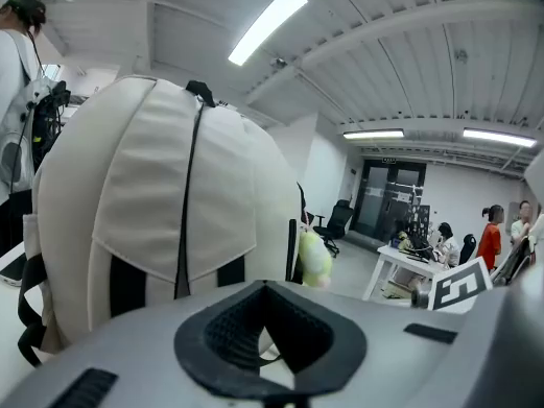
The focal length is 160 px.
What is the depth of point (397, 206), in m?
3.421
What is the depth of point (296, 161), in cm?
336.7
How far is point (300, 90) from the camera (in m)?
2.431
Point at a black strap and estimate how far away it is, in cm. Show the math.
Position in the image: (232, 272)
Edge pixels: (217, 274), (245, 268)
Size in the image = sqrt((245 - 217)^2 + (274 - 268)^2) = 29 px
Actual size: about 2.5 cm
Distance = focal length * actual size / size in the image = 160 * 2.5 / 29 = 13.8 cm
